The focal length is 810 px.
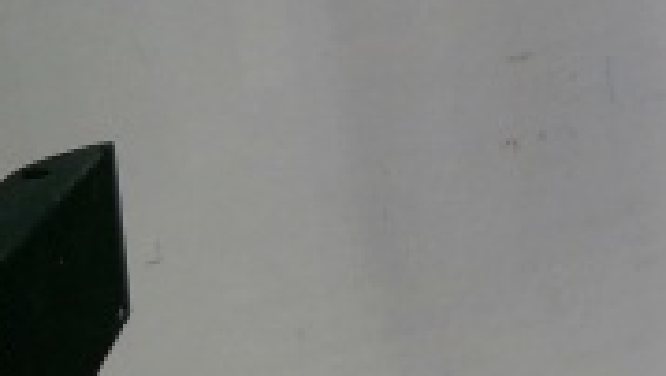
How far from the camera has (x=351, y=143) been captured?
0.24 m

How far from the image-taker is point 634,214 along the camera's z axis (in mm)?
258

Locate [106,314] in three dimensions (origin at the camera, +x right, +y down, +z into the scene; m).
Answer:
(-0.027, 0.015, 0.098)

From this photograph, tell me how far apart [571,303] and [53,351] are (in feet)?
0.70

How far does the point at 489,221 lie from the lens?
256 mm

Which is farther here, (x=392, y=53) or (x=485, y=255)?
(x=485, y=255)

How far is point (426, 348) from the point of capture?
26.8cm

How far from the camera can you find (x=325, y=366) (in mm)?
268

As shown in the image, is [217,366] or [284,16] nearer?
[284,16]

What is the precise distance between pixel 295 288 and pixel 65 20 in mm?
106

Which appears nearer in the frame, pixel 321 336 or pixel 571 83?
pixel 571 83

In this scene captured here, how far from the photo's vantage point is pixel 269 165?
9.62 inches

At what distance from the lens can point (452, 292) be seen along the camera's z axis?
0.26 meters

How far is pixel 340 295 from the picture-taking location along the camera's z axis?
26.0 cm

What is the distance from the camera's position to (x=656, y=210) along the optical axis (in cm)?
25.8

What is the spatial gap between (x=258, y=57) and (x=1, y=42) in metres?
0.07

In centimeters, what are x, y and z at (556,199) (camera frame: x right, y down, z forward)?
(7.1, 0.3, 25.5)

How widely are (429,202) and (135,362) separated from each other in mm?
106

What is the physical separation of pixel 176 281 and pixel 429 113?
0.09m

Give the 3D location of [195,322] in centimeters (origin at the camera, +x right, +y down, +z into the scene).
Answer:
(-4.3, 4.2, 25.9)
